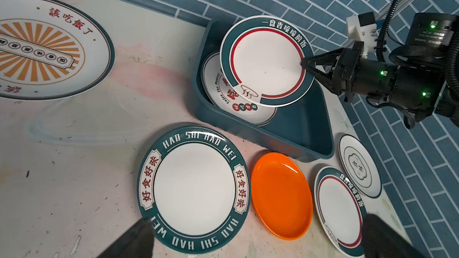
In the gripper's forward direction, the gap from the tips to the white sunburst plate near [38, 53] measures 0.25m.
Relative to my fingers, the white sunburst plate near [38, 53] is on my left.
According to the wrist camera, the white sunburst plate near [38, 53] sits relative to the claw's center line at 0.01m up.
